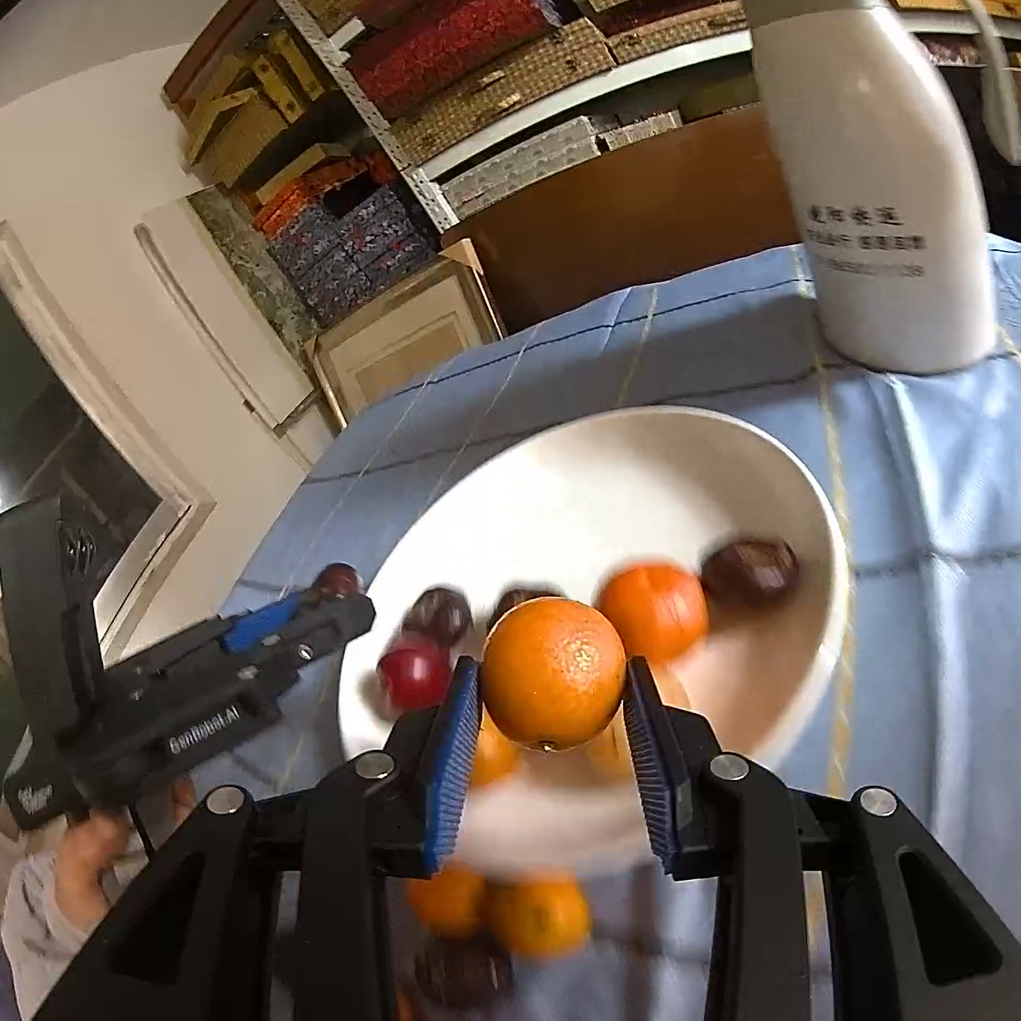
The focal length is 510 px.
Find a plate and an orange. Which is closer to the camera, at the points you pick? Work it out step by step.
Plate: at (617, 475), depth: about 30.7 cm
Orange: at (555, 673), depth: about 10.7 cm
Compare the depths: 10.7 < 30.7
Answer: orange
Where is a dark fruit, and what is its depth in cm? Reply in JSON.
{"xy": [463, 971], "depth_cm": 13.7}
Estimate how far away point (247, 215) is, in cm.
116.4
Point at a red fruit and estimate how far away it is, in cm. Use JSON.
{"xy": [412, 672], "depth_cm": 22.7}
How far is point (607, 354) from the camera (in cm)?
46.3
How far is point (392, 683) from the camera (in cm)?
22.8
